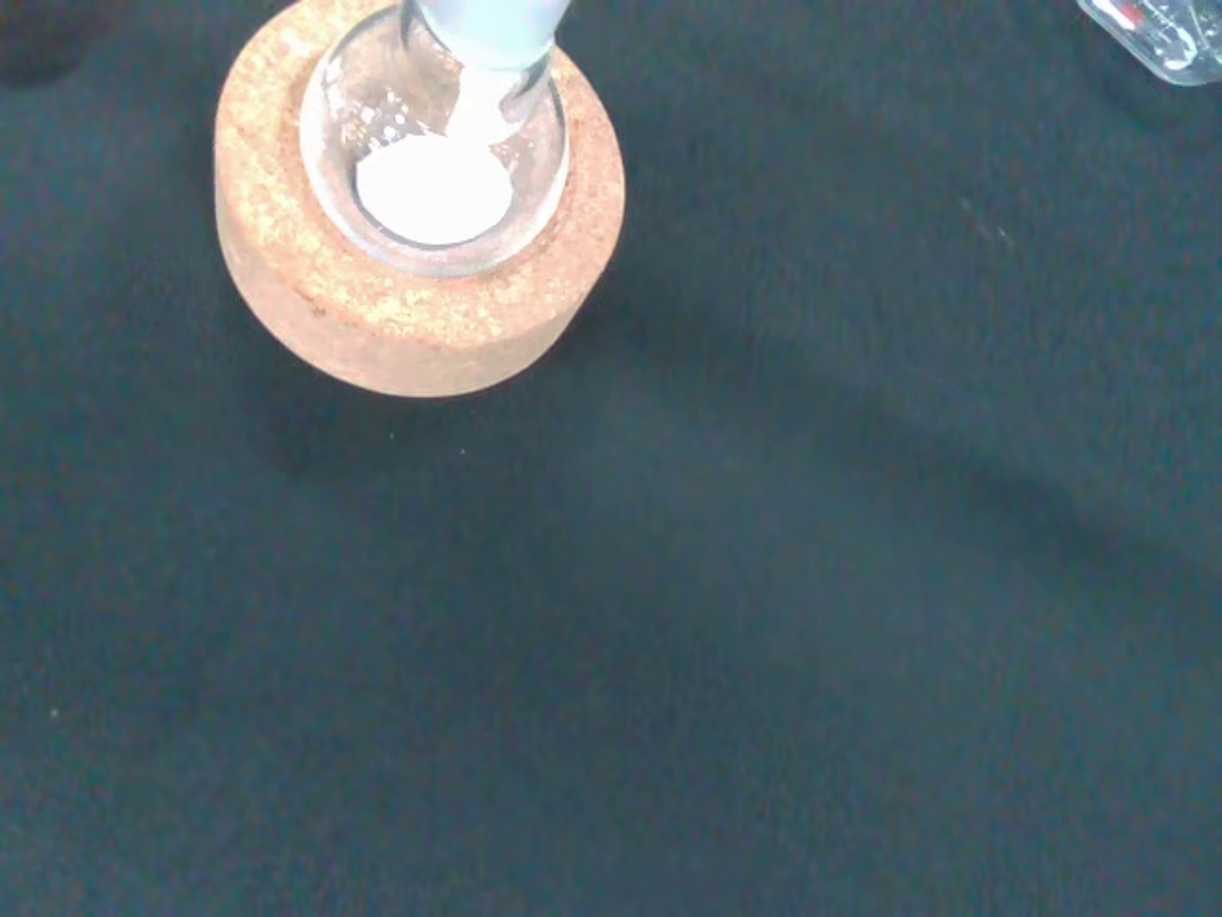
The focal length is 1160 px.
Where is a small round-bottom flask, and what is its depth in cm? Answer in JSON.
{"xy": [434, 142], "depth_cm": 20.8}
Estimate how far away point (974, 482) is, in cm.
28.3
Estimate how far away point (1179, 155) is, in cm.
33.9
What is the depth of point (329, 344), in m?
0.223
